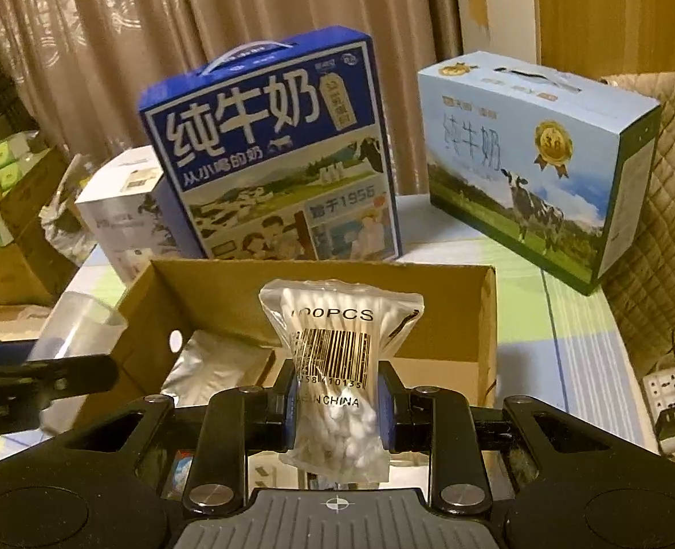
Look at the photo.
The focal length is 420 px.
<question>Which one's further back, pixel 159,112 or pixel 466,345?
Options: pixel 159,112 | pixel 466,345</question>
<answer>pixel 466,345</answer>
<question>How far is pixel 143,274 from me, looking through this camera?
Options: 944 millimetres | 397 millimetres | 612 millimetres | 1456 millimetres</question>
<answer>397 millimetres</answer>
<question>Compute the norm of the vector from pixel 469,306 to pixel 466,345.
Options: 37 millimetres | 54 millimetres</question>
<answer>54 millimetres</answer>
<question>Could you check if pixel 469,306 is closer to the camera than 640 millimetres?
Options: No | Yes</question>
<answer>Yes</answer>
<question>What's the 3D distance pixel 416,124 to pixel 159,112?
Options: 536 millimetres | 1106 millimetres</question>
<answer>1106 millimetres</answer>
<question>Does pixel 650,241 appear deeper in the image than pixel 416,124?
Options: No | Yes</question>
<answer>No</answer>
